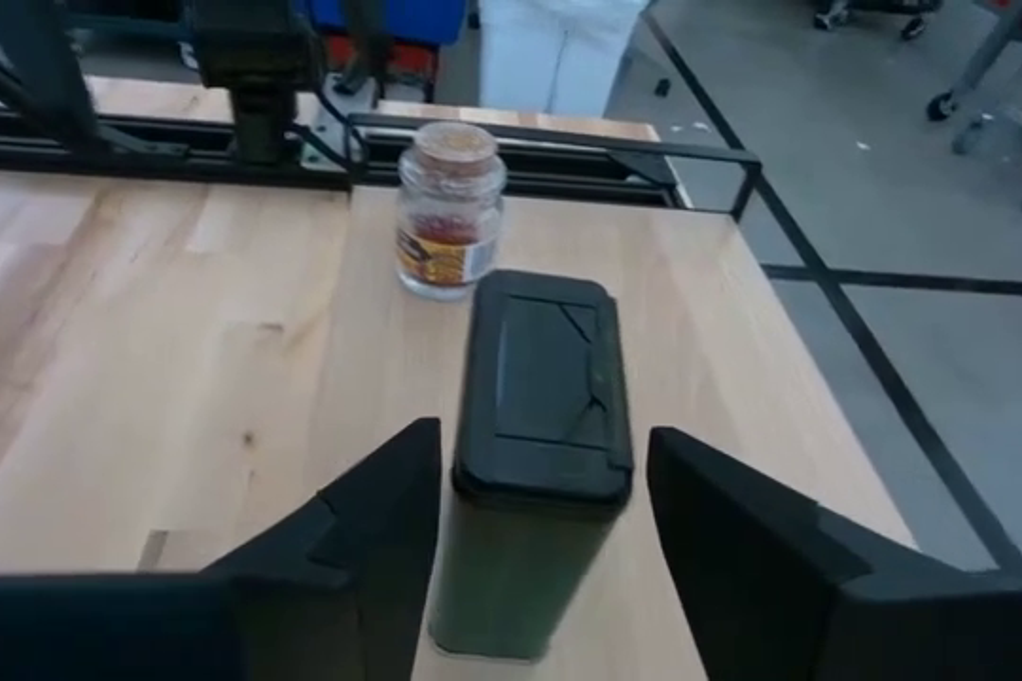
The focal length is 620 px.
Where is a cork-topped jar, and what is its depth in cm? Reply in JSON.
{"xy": [453, 169], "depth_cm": 21.7}
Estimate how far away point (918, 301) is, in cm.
180.7
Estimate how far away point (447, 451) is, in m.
0.204
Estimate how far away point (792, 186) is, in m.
2.199
